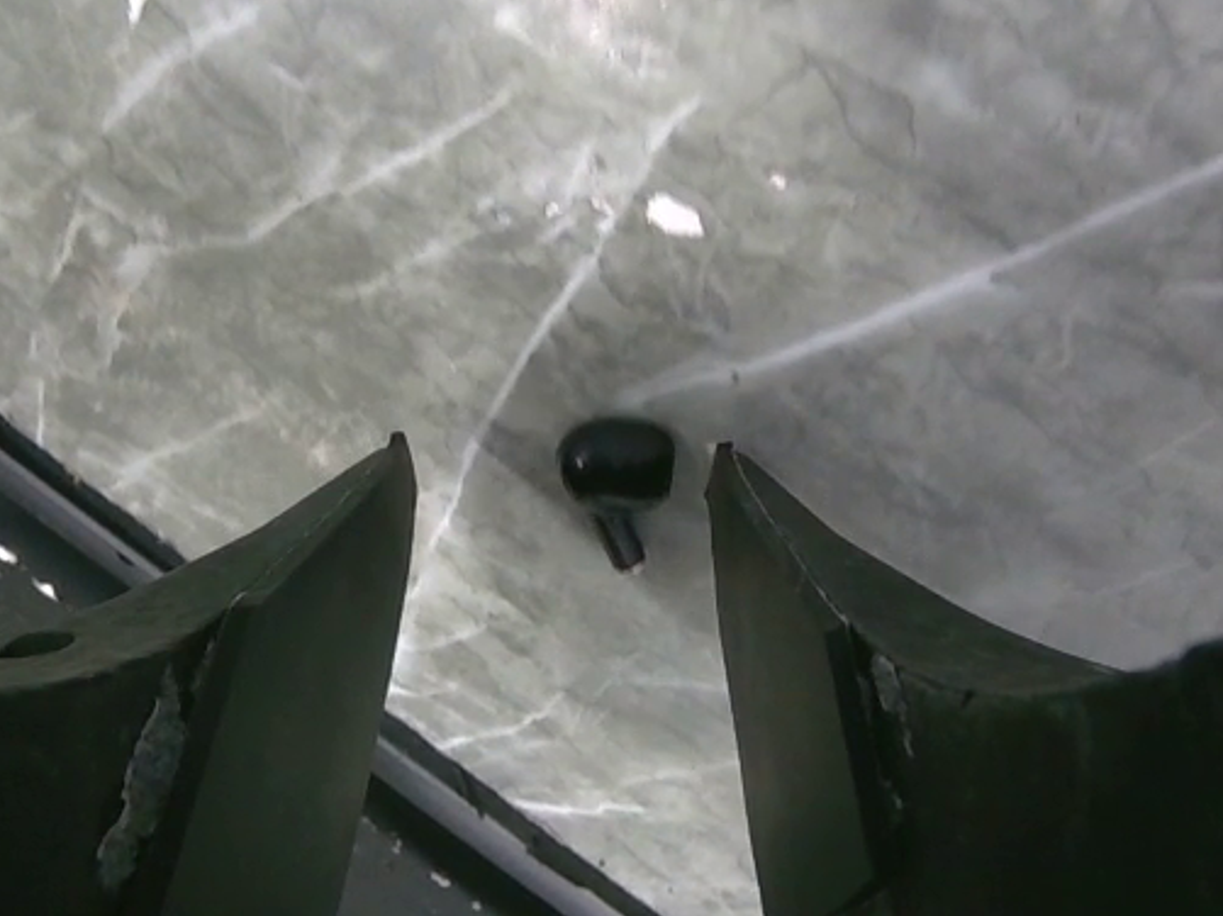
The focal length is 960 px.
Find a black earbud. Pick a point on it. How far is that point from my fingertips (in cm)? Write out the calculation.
Where the fingertips would meet: at (558, 474), depth ≈ 14.9 cm
Black earbud: at (617, 464), depth ≈ 14.9 cm
Forward = object depth - fingertip depth = 14.9 - 14.9 = 0.0 cm
Right of the fingertips ≈ 0.9 cm
Down from the fingertips ≈ -0.2 cm
Distance = √(forward² + right² + down²) = √(0.0² + 0.9² + (-0.2)²) = 0.9 cm
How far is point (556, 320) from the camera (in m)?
0.149
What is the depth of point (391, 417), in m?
0.169
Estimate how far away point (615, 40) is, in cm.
12.6
